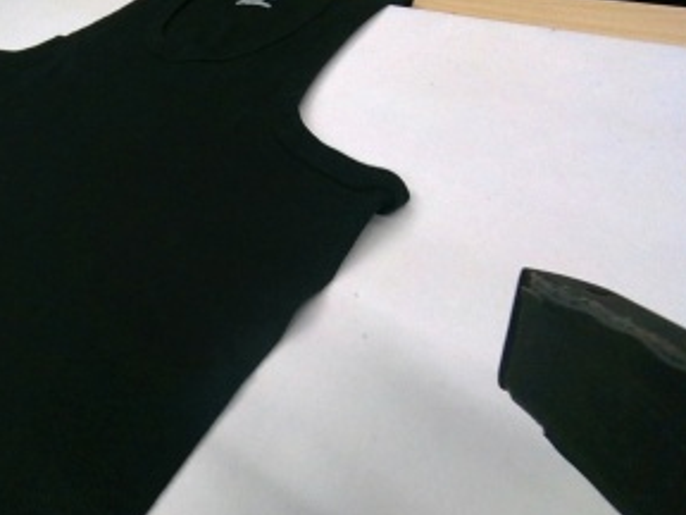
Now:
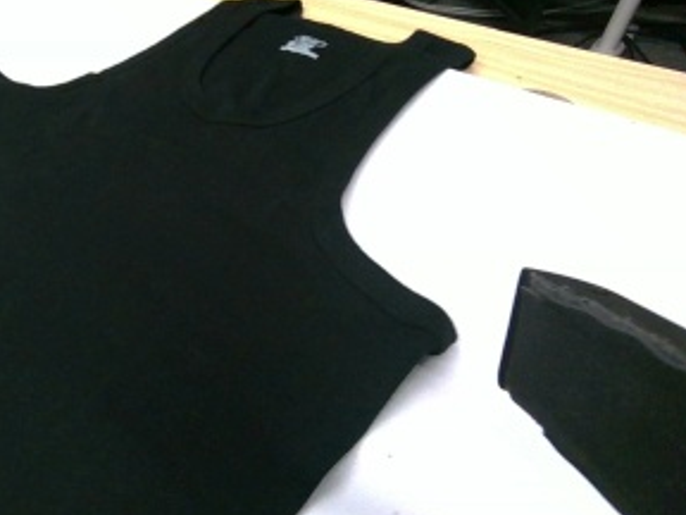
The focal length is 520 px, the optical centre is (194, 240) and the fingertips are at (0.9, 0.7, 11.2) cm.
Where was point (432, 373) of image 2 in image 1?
[388, 227]
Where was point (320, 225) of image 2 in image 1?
[280, 126]
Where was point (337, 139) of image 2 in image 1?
[292, 63]
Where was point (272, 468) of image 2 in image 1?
[248, 313]
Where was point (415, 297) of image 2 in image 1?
[369, 169]
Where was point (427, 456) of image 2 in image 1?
[390, 290]
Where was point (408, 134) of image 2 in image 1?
[357, 55]
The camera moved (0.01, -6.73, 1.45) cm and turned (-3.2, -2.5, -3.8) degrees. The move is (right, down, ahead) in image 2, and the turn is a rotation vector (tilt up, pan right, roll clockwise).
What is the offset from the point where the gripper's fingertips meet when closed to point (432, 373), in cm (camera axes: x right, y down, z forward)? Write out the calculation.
In image 1: (388, 227)
Lens distortion: small
Without the rotation = (388, 227) rotated by (3.2, 2.5, 3.8) degrees = (416, 211)
Shift in y = 211 − 373 = -162 px
Pixels from centre = 211 − 240 = -29 px
Depth = (focal length × move down − pixels from centre × move ahead) ÷ shift = (520 × (-6.73) − (-29) × 1.45) ÷ (-162) = (-3499.6 − (-42.05)) ÷ (-162) = -3457.55 ÷ (-162) = 21.3 cm
Right of the camera = (x − centre x) × depth ÷ focal length = (432 − 194) × 21.3 ÷ 520 = 9.7 cm
Down from the camera = (y − centre y) × depth ÷ focal length = (373 − 240) × 21.3 ÷ 520 = 5.4 cm
From the fingertips = (right, down, depth) − fingertips = (9.7, 5.4, 21.3) − (0.9, 0.7, 11.2) = (8.8, 4.7, 10.1) cm
Between the fingers? no
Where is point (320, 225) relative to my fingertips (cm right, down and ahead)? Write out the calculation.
In image 1: (280, 126)
Lens distortion: small
Without the rotation = (280, 126) rotated by (3.2, 2.5, 3.8) degrees = (313, 101)
Shift in y = 101 − 225 = -124 px
Pixels from centre = 101 − 240 = -139 px
Depth = (focal length × move down − pixels from centre × move ahead) ÷ shift = (520 × (-6.73) − (-139) × 1.45) ÷ (-124) = (-3499.6 − (-201.55)) ÷ (-124) = -3298.05 ÷ (-124) = 26.6 cm
Right of the camera = (x − centre x) × depth ÷ focal length = (320 − 194) × 26.6 ÷ 520 = 6.4 cm
Down from the camera = (y − centre y) × depth ÷ focal length = (225 − 240) × 26.6 ÷ 520 = -0.8 cm
From the fingertips = (right, down, depth) − fingertips = (6.4, -0.8, 26.6) − (0.9, 0.7, 11.2) = (5.5, -1.5, 15.4) cm
Between the fingers? no
